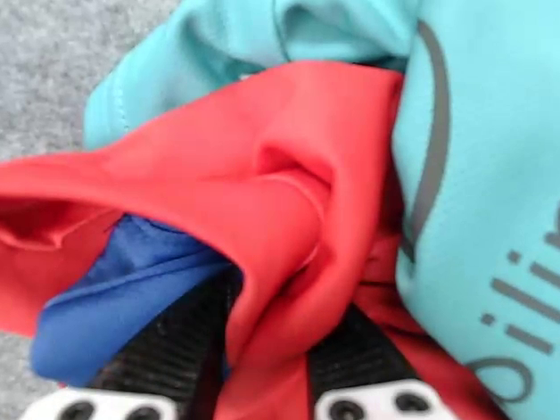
Q: What's the depth of the spot at pixel x=99, y=274 in this frame? Answer in a sentence.
A: The distance from the camera to the spot at pixel x=99, y=274 is 4.6 inches.
Q: Which is at a greater distance from the camera, the spot at pixel x=381, y=366 or the spot at pixel x=53, y=106? Answer in a sentence.
A: Between the spot at pixel x=53, y=106 and the spot at pixel x=381, y=366, the one that lies farther from the camera is the spot at pixel x=53, y=106.
Q: Estimate the true distance between the spot at pixel x=109, y=294 and the spot at pixel x=99, y=274. Answer in a sentence.
A: The real-world distance between the spot at pixel x=109, y=294 and the spot at pixel x=99, y=274 is approximately 0.5 inches.
Q: So how far is the spot at pixel x=12, y=393 from the spot at pixel x=381, y=366? Answer in a sentence.
A: The spot at pixel x=381, y=366 lies at a distance from the spot at pixel x=12, y=393 of about 4.6 inches.
Q: The spot at pixel x=93, y=262 from the spot at pixel x=53, y=106, distance? Answer in a sentence.
A: The distance of the spot at pixel x=93, y=262 from the spot at pixel x=53, y=106 is about 1.8 inches.
Q: Report the depth value at the spot at pixel x=12, y=393. Answer in a sentence.
A: In this image, the depth of the spot at pixel x=12, y=393 is roughly 5.0 inches.
Q: distance camera the spot at pixel x=93, y=262
Answer in a sentence.
A: In camera coordinates, the spot at pixel x=93, y=262 has a depth of 4.6 inches.
Q: What depth does the camera see the spot at pixel x=109, y=294 at? Answer in a sentence.
A: The scene depth at the spot at pixel x=109, y=294 is 4.2 inches.
